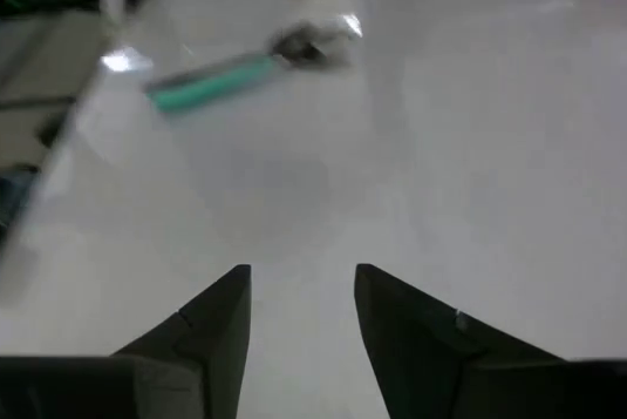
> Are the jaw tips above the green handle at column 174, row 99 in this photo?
No
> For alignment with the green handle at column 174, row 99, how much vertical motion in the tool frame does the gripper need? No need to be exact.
33 mm up
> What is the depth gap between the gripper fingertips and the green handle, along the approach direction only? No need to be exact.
~253 mm
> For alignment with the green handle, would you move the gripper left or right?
Left
